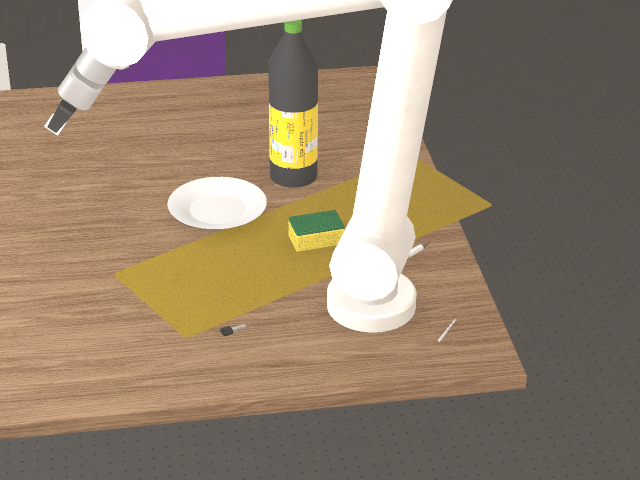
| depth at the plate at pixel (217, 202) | 2.64 metres |
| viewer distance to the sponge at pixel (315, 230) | 2.50 metres |
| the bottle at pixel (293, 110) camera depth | 2.61 metres |
